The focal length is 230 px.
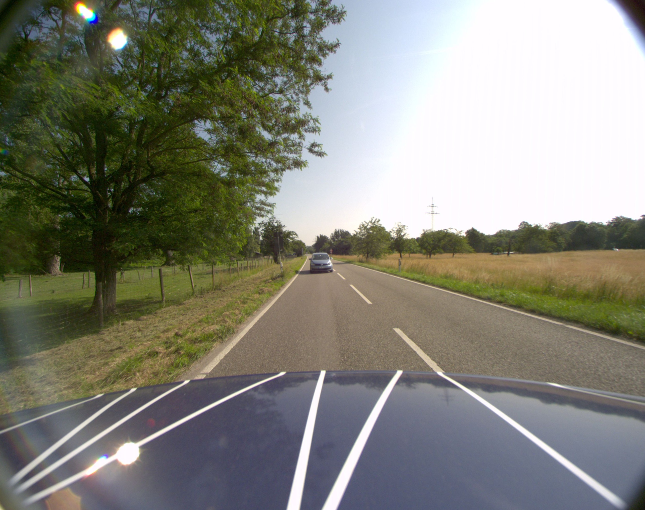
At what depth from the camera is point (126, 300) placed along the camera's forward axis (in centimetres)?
1369

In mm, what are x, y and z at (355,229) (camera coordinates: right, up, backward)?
(4893, 4335, -34982)

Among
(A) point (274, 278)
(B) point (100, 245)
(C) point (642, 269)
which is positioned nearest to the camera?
(B) point (100, 245)

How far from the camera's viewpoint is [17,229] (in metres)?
3.92

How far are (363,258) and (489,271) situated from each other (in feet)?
45.9

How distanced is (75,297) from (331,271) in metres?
17.8

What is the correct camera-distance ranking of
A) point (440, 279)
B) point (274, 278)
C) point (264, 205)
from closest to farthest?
point (440, 279)
point (264, 205)
point (274, 278)

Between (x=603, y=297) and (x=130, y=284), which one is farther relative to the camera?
(x=130, y=284)

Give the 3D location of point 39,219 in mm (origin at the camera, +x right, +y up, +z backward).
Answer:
(-38971, 5272, -31067)

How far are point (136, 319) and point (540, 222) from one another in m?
107

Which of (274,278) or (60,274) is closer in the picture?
(274,278)

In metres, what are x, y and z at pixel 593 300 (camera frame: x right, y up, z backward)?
(6.76, -1.09, -5.68)

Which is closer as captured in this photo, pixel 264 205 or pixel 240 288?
pixel 264 205

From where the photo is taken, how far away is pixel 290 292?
32.1 feet

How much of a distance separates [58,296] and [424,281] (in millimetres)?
25515

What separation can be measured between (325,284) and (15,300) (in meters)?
21.5

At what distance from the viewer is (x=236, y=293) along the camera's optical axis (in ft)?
35.5

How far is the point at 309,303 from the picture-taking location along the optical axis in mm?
7622

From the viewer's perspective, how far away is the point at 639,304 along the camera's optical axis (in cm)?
507

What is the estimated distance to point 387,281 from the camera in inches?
463

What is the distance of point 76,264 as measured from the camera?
9.06 m

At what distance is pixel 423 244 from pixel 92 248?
53.6 metres

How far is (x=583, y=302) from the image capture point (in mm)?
5784
